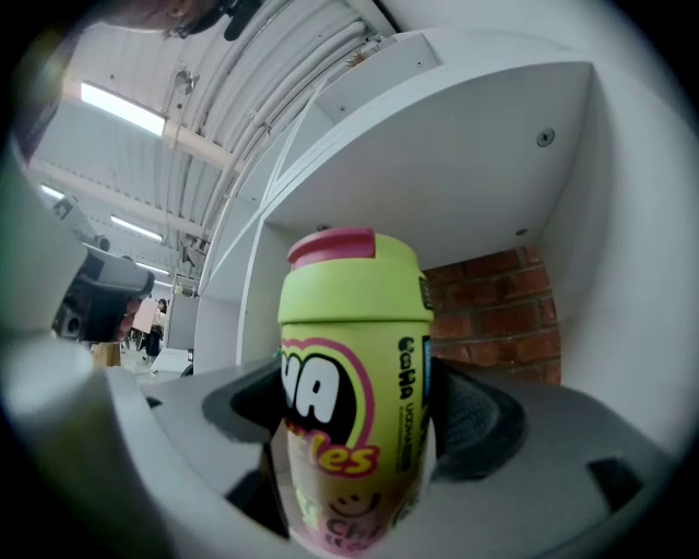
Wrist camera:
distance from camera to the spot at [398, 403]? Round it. 7 centimetres
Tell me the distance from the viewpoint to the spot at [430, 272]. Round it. 35 centimetres
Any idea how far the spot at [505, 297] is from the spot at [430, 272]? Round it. 16 centimetres
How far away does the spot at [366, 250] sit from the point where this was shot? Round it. 8 centimetres
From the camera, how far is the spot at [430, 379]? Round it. 9 centimetres
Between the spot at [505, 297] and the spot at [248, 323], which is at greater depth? the spot at [505, 297]
